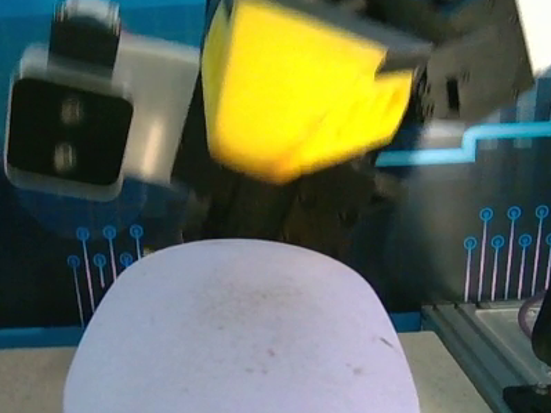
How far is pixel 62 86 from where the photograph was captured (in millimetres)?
180

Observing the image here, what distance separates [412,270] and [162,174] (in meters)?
0.589

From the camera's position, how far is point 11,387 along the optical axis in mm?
571

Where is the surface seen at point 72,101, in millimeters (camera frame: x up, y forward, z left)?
(36, 183, 70)

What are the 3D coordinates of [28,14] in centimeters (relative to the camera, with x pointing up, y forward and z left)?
(23.0, 63.6, 29.7)

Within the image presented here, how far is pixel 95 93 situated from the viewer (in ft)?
0.603

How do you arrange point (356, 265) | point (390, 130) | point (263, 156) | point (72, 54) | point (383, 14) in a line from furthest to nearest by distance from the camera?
point (356, 265) → point (383, 14) → point (72, 54) → point (390, 130) → point (263, 156)

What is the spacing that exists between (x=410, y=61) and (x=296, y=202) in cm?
6.9

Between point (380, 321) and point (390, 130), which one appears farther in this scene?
point (390, 130)

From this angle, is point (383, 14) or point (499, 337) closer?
point (383, 14)

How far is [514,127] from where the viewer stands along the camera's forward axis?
2.285 ft

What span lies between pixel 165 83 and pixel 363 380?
0.502 ft

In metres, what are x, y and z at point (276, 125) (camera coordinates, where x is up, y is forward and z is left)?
(0.016, 0.106, 0.000)

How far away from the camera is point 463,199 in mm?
715

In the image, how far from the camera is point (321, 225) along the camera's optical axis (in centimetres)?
18.9

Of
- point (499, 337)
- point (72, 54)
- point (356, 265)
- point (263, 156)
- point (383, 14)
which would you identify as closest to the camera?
point (263, 156)

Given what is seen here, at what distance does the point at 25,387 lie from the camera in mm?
570

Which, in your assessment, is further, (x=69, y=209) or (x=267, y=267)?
(x=69, y=209)

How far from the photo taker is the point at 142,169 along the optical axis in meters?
0.198

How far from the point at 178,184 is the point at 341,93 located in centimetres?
9.7

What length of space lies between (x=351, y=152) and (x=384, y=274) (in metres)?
0.628

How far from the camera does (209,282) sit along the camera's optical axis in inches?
3.00
